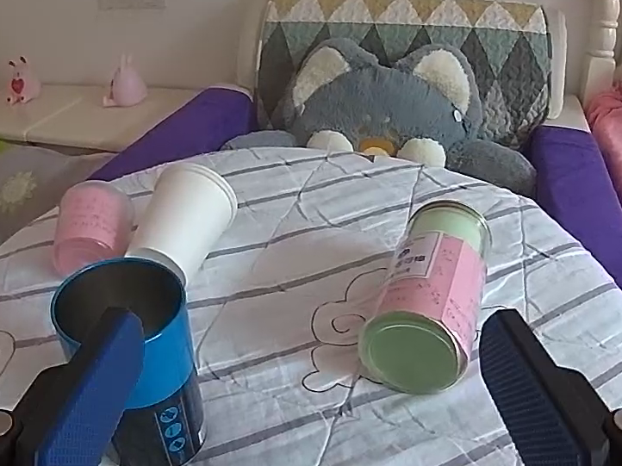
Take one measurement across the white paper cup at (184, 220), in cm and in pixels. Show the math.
Actual size ≈ 6.2 cm
Edge pixels: (148, 201), (218, 238)
Apparent size = √((218 − 148)² + (238 − 201)²) = 79 px
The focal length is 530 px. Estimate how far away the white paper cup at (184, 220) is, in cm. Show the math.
Distance from the camera = focal length × actual size ÷ apparent size = 530 × 6.2 ÷ 79 = 41.6 cm
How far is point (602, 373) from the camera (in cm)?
29.6
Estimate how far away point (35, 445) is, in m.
0.068
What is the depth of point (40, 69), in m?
1.685
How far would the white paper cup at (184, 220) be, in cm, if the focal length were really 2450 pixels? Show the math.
Distance from the camera = focal length × actual size ÷ apparent size = 2450 × 6.2 ÷ 79 = 192.3 cm
